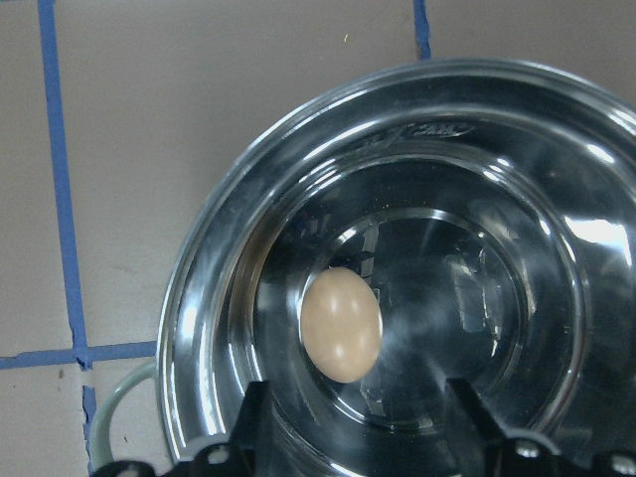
In this image, the depth of the egg is roughly 24.6 cm.
The breadth of the egg is about 4.5 cm.
